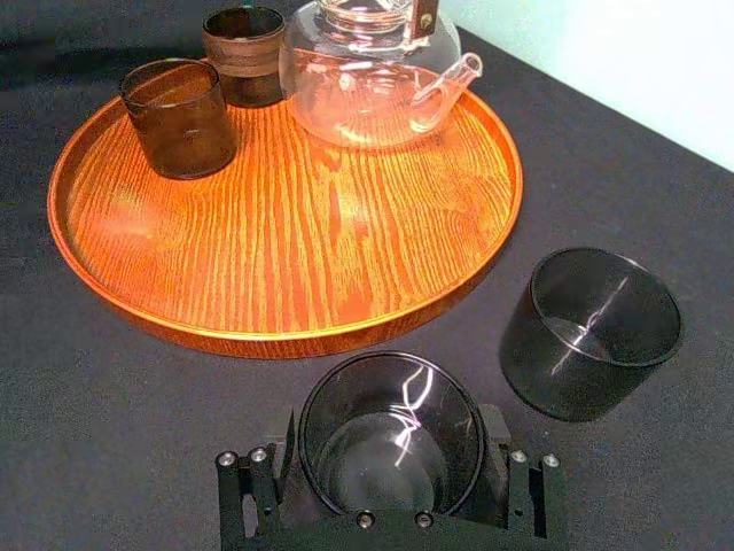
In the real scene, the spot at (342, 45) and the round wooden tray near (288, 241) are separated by 0.14 m, point to point.
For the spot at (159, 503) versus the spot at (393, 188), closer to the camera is the spot at (159, 503).
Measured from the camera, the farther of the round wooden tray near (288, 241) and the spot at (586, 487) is the round wooden tray near (288, 241).
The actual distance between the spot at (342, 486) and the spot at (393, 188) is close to 0.21 m.
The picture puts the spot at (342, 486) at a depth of 0.18 m.
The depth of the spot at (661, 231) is 0.31 m.
